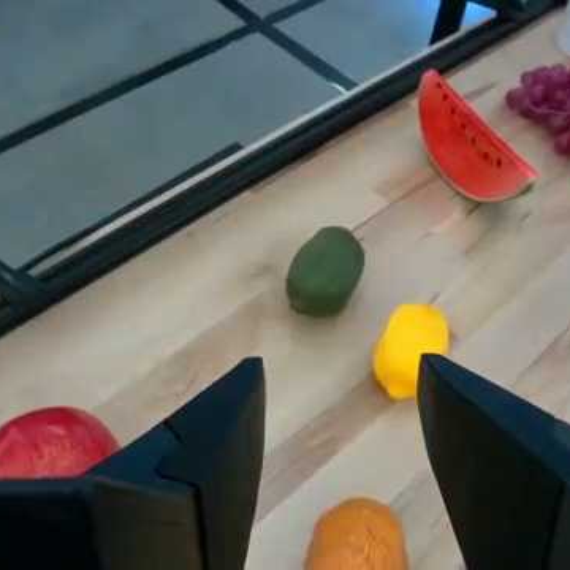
Is the horizontal gap from the red apple to the right edge bigger than half the image width?
yes

If the image is turned a quarter turn clockwise, does the avocado end up higher or lower than the red apple?
lower

Once the picture is rotated 180 degrees, which would have the larger top-origin y pixel value, the avocado or the orange oblong fruit at <357, 543>?
the avocado

